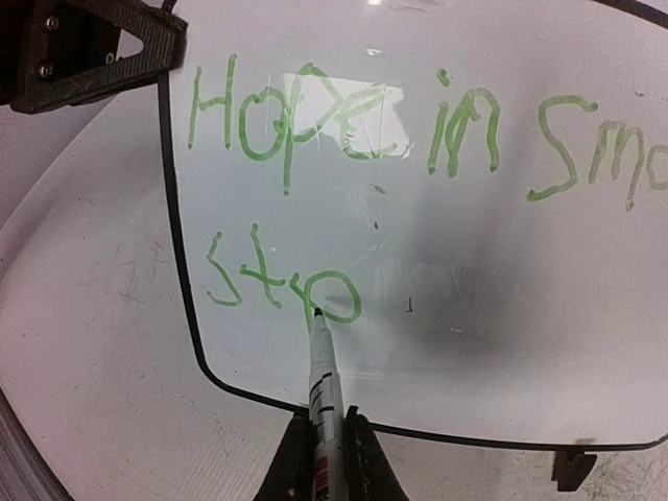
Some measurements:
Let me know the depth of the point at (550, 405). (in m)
Looks like 0.138 m.
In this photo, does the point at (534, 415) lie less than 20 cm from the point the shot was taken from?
Yes
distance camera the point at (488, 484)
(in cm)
Around 16.9 cm.
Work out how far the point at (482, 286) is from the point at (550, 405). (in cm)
Estimated: 7.9 cm.
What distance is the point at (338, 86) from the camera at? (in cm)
The camera is 11.3 cm from the point at (338, 86).
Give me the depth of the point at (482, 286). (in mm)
126 mm, roughly.
